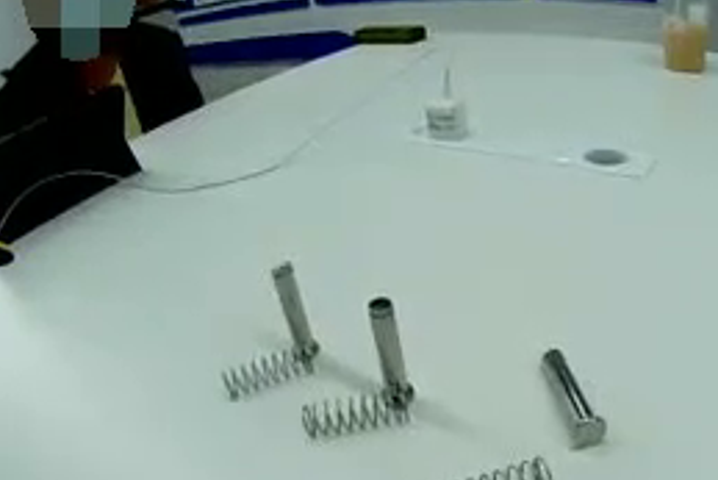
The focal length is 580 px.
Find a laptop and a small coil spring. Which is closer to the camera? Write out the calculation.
Laptop: pixel (42, 170), depth ≈ 55.6 cm
Small coil spring: pixel (353, 414), depth ≈ 28.0 cm
Comparison: 28.0 < 55.6
Answer: small coil spring
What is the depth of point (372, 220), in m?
0.460
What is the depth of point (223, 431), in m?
0.282
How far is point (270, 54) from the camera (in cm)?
322.7
